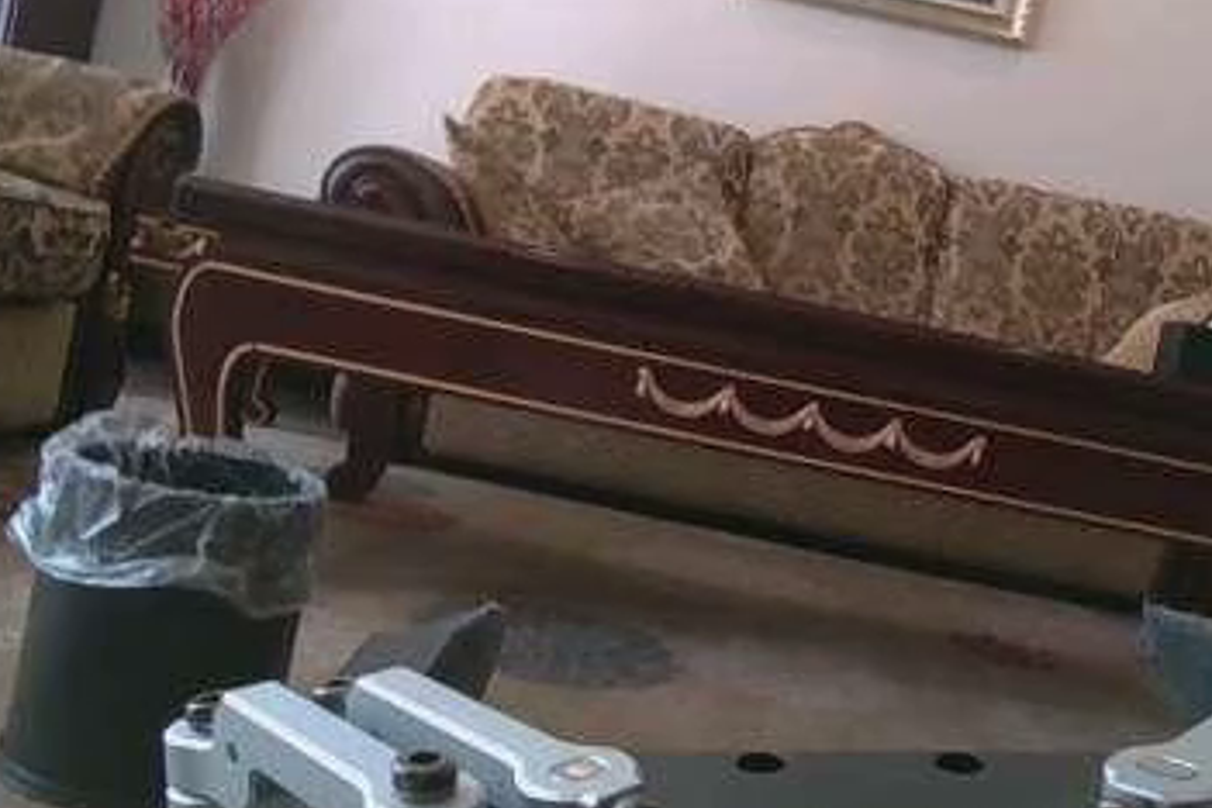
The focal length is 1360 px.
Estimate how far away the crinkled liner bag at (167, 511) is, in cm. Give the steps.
Actual size ≈ 21.8 cm
Edge pixels: (38, 488), (317, 538)
Size in pixels = √((317 − 38)² + (538 − 488)²) = 283 px
Distance = focal length × actual size / size in pixels = 1360 × 21.8 / 283 = 104.8 cm
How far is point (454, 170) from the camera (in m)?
2.992
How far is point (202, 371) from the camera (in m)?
1.730
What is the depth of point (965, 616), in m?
2.526
